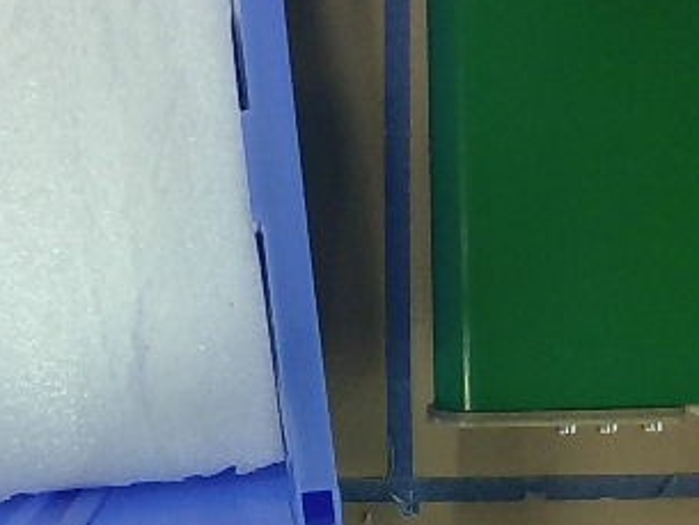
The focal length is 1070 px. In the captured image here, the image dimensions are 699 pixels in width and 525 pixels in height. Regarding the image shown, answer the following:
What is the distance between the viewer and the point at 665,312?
359mm

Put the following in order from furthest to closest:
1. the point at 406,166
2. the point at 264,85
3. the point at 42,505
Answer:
the point at 406,166 → the point at 42,505 → the point at 264,85

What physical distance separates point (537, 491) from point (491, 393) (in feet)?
0.311

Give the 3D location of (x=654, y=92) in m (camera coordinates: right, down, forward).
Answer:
(0.096, -0.053, 0.358)

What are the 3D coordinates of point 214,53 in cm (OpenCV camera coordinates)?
(-4.8, -7.4, 38.4)

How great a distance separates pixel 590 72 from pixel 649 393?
0.105 metres

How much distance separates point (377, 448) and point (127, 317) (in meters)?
0.115

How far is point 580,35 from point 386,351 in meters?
0.140

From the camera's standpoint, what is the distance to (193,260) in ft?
1.261

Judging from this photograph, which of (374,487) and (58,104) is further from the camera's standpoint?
(374,487)

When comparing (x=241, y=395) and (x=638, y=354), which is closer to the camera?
(x=638, y=354)

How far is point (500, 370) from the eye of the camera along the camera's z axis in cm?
35.5

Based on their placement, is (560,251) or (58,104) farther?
(58,104)

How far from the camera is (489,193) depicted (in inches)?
13.93

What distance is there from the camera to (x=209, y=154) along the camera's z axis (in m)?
0.384

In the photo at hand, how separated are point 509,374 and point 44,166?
7.02 inches

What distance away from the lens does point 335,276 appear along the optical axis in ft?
1.386

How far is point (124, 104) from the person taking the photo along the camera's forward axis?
1.251 ft

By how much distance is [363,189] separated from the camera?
0.422 metres

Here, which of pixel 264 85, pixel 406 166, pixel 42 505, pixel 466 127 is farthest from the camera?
pixel 406 166

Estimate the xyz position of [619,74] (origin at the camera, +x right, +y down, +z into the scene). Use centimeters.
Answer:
(8.5, -5.9, 35.7)

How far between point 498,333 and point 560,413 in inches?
1.31

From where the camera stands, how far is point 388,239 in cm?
42.3
